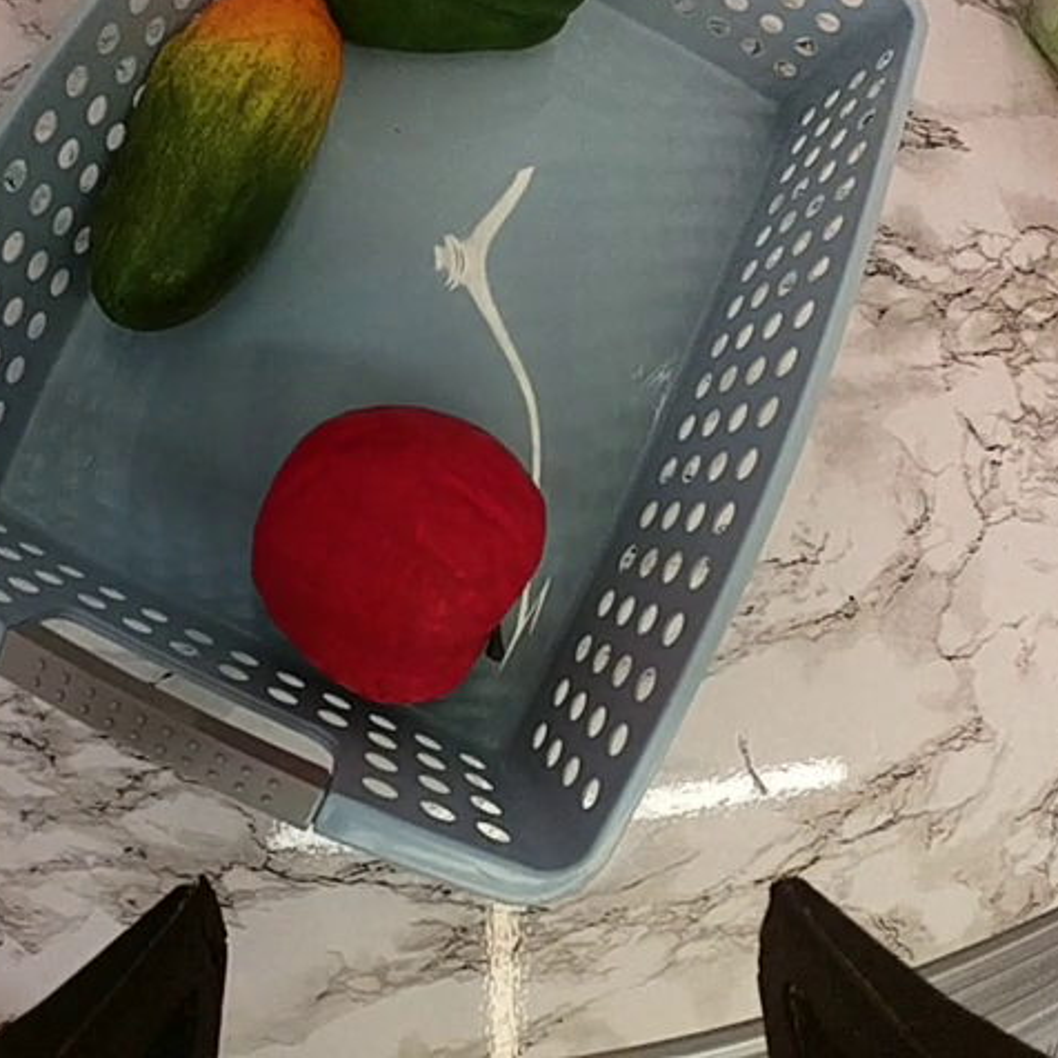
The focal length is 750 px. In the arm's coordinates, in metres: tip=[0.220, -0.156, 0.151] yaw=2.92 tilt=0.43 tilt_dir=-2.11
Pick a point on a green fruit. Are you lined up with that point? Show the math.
Green fruit: at (230, 123)
Going straight down, the gripper lands at: (426, 699)
Gap right in the picture: about -0.054 m
Gap up in the picture: about 0.162 m
Picture right, in the arm's axes = (cos(yaw), sin(yaw)) = (cos(2.92), sin(2.92)) = (-0.976, 0.220)
Picture up, in the arm's axes = (-sin(yaw), cos(yaw)) = (-0.220, -0.976)
Move = gap right * picture right + gap up * picture up = -0.054 * (-0.976, 0.220) + 0.162 * (-0.220, -0.976) = (0.017, -0.170) m
New position = tip + move = (0.220, -0.156) + (0.017, -0.170) = (0.237, -0.326) m
Distance to move = sqrt(0.017^2 + (-0.170)^2) = 0.171 m
Lined up (within 0.02 m)? 0.171 >= 0.02, so no
